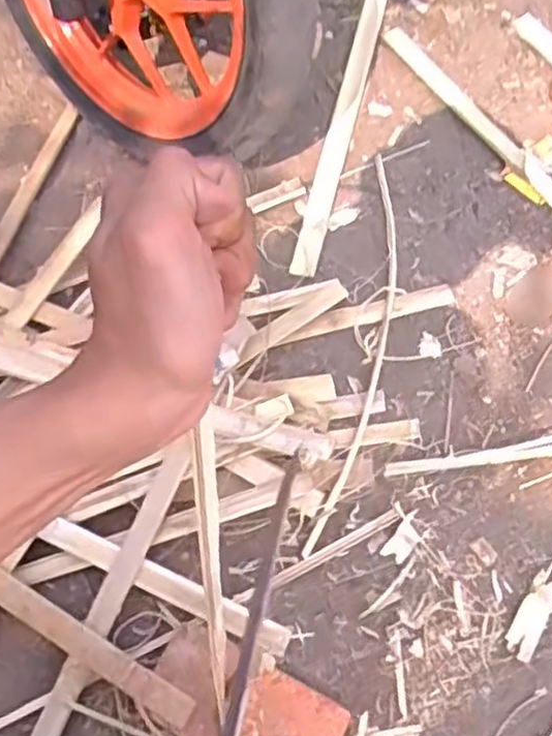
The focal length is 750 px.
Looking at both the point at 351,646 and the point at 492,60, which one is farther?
the point at 492,60

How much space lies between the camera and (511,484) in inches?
30.60

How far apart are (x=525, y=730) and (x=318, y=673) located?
0.638 ft

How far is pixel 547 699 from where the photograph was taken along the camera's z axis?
695 mm

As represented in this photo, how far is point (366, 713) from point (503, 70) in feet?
2.785

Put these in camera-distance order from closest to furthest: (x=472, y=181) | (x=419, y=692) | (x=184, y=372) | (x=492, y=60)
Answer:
(x=184, y=372)
(x=419, y=692)
(x=472, y=181)
(x=492, y=60)

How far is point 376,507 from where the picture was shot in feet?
2.559

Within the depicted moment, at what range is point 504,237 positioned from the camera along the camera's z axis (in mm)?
902

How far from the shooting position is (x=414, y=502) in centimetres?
78.0

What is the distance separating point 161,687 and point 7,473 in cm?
46.4

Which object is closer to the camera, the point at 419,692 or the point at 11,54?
the point at 419,692

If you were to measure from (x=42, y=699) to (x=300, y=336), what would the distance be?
0.449 meters

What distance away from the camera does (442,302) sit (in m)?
0.863

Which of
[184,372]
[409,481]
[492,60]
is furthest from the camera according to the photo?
[492,60]

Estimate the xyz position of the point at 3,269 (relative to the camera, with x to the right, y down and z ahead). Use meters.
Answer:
(-0.323, -0.118, 0.900)

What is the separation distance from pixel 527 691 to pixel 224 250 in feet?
1.917

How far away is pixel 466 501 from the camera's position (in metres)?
0.775

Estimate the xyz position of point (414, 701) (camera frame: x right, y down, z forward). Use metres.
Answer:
(0.128, 0.309, 0.699)

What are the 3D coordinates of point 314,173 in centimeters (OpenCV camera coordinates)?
(5.1, -25.4, 97.0)

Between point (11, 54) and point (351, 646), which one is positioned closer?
point (351, 646)

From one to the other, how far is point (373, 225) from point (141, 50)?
386 millimetres

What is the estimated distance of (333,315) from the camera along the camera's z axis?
86.3 cm

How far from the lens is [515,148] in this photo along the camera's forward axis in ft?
3.163
